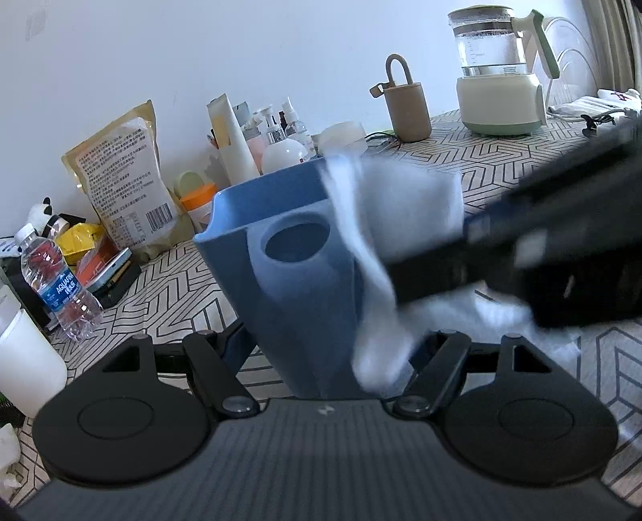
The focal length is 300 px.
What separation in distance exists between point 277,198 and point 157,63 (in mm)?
447

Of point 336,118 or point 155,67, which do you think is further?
point 336,118

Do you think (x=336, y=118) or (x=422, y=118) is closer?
(x=422, y=118)

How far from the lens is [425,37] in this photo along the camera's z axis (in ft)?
1.757

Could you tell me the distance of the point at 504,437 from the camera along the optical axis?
0.146 feet

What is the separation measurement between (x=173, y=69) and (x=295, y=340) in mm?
494

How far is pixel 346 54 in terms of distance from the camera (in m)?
0.491

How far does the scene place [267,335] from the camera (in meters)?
0.105

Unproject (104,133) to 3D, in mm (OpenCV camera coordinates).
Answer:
(-293, -156, 298)

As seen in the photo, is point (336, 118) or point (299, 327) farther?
point (336, 118)

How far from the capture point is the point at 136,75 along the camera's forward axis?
36.0cm

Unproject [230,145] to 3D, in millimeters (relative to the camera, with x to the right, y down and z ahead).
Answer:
(-118, -132, 349)

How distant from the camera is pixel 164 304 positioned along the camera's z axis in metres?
0.255

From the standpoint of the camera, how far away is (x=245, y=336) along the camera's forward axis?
0.112m

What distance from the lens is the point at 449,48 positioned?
568 mm

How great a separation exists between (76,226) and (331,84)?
486mm

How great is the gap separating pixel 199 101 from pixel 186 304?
0.356 metres
